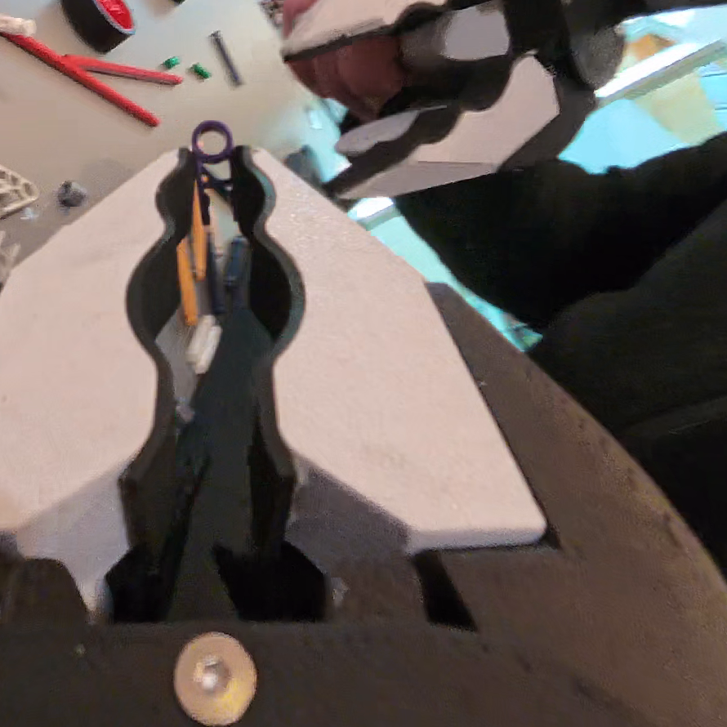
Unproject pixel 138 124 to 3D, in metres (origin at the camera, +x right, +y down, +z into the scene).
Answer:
(-0.128, -0.138, 0.343)

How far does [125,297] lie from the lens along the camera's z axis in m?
0.087

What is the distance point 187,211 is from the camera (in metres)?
0.115

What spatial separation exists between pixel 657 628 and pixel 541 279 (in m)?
0.404

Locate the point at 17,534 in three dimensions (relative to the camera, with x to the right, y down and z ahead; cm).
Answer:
(-3.3, 1.6, 6.2)

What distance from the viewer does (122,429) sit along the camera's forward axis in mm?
72

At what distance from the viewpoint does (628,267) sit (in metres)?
0.452

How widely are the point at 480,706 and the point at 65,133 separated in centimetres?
29.5

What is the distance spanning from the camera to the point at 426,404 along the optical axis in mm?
82

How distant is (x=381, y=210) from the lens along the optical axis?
400.3 cm

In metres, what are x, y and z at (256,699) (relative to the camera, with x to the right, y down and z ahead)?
(-0.009, 0.024, 0.054)

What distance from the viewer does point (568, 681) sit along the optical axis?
6.0cm

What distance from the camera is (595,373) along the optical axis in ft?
1.134

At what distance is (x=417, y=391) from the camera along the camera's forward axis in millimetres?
83
